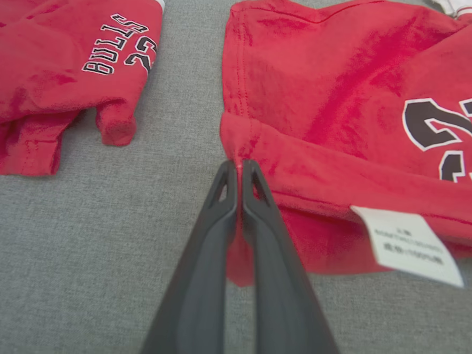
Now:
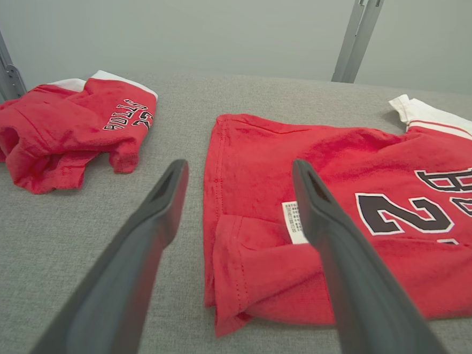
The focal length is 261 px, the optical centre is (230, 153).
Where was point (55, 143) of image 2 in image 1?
[5, 107]
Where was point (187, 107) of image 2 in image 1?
[211, 24]
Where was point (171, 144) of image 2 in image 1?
[186, 94]
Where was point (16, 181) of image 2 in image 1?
out of view
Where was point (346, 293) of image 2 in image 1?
on the gripper
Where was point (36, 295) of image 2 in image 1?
[13, 333]
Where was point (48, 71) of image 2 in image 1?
out of view
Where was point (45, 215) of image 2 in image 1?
[14, 212]
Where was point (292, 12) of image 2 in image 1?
out of view
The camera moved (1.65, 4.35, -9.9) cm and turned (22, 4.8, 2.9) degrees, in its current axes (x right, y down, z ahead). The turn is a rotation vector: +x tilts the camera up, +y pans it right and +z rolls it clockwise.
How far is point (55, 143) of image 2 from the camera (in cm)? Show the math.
In image 1: (5, 107)
Lens distortion: too large to triangulate
Depth by eye ~ 23.0 cm
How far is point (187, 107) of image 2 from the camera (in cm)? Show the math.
In image 1: (211, 24)
Lens distortion: small
With the camera's turn undone = (211, 24) rotated by (-22, -4.8, -2.9) degrees = (188, 134)
Disparity in y = 134 - 107 = 27 px
Pixels from centre = 134 - 153 = -19 px
Depth = (focal length * move down - pixels from centre * move ahead) / disparity = (261 * 4.35 - (-19) * (-9.9)) / 27 = (1135.35 - 188.1) / 27 = 947.25 / 27 = 35.1 cm
